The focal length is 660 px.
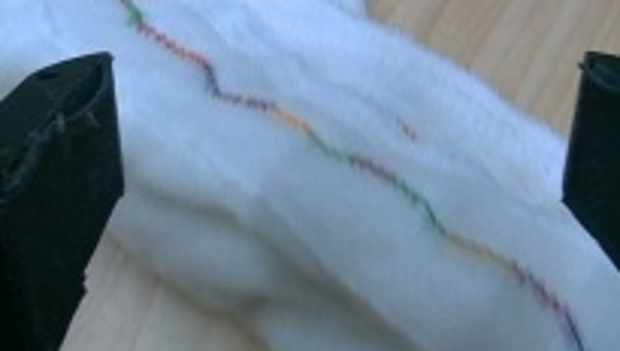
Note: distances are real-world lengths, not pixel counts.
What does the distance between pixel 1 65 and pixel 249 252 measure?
88 millimetres

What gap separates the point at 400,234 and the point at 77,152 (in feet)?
0.246

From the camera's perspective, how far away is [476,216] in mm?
142

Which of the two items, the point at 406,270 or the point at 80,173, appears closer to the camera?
the point at 80,173

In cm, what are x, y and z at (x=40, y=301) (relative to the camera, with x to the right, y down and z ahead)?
(-3.1, 1.4, 7.6)

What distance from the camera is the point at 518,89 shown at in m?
0.187

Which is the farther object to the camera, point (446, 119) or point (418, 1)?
point (418, 1)

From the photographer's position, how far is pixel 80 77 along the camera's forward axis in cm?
9.3

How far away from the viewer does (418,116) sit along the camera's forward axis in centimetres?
17.6

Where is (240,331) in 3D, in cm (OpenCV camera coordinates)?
(-1.7, 3.7, 16.3)

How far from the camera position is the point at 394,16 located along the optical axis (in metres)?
0.201

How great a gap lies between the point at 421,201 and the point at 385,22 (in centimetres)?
7.8

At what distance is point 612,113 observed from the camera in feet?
0.298

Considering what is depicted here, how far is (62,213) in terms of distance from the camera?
0.267 feet

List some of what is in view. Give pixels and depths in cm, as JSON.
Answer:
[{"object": "cloth", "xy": [264, 34], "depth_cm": 18.7}]

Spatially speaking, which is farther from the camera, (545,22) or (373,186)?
(545,22)

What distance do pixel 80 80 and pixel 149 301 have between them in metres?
0.088

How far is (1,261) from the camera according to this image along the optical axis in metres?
0.071
